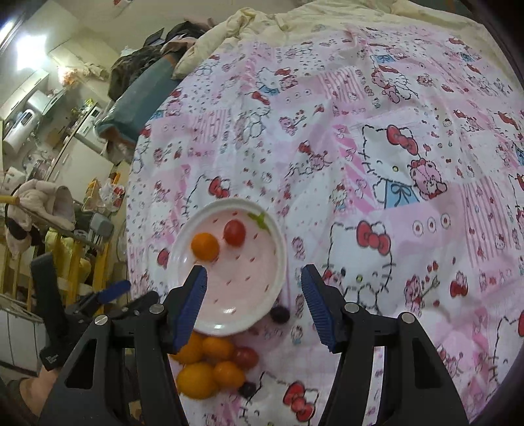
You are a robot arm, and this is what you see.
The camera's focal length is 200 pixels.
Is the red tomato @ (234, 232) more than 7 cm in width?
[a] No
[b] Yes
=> [a] No
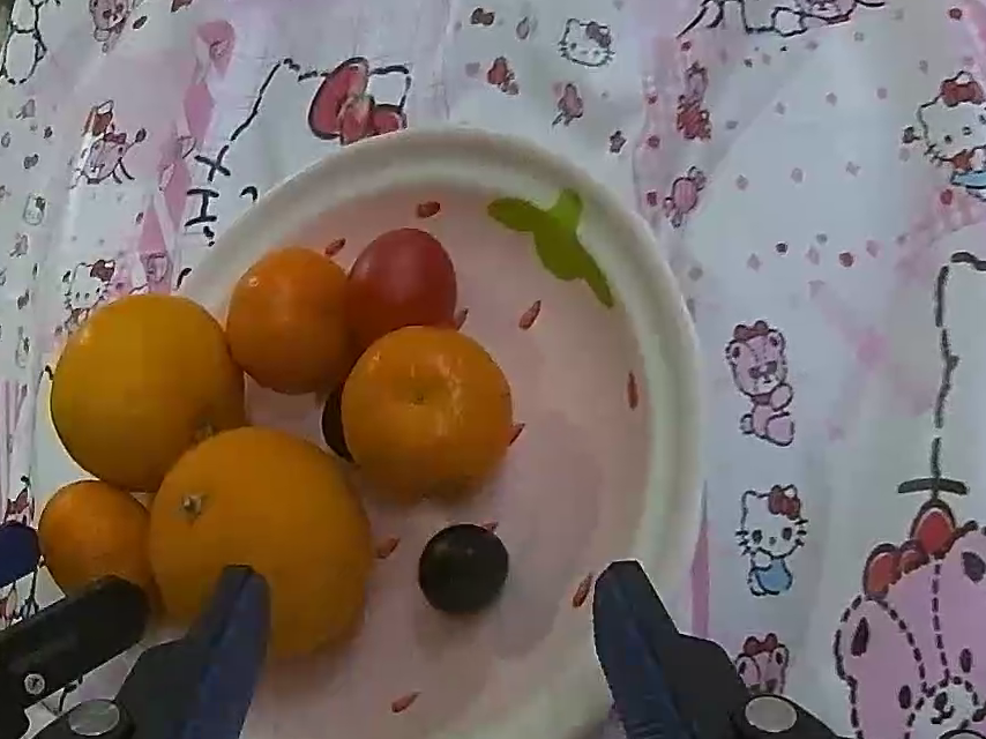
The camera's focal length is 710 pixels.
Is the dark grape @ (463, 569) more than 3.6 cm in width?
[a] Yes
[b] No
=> [b] No
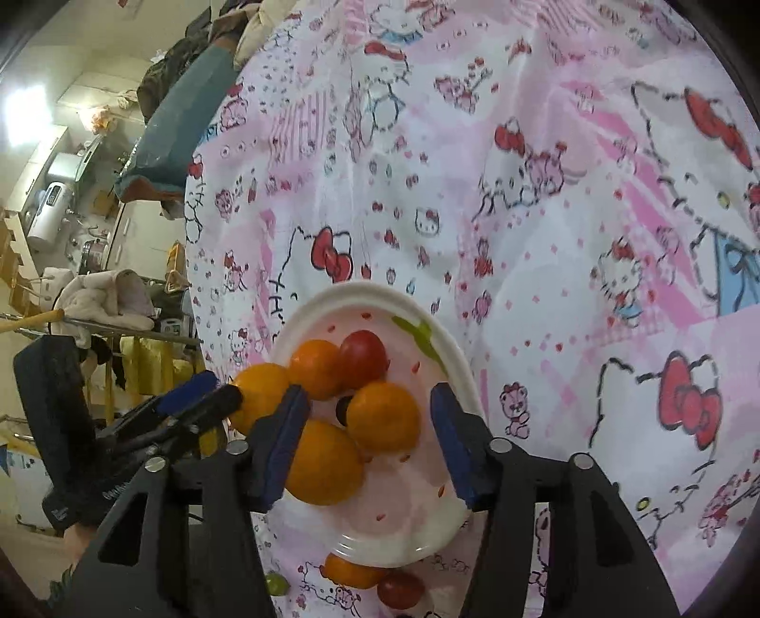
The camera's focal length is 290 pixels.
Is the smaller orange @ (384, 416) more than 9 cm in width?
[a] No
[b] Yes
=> [a] No
